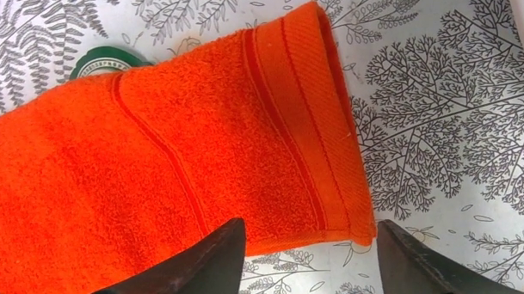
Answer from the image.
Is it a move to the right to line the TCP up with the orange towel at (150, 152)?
No.
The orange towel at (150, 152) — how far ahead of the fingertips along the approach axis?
Approximately 5.7 cm.
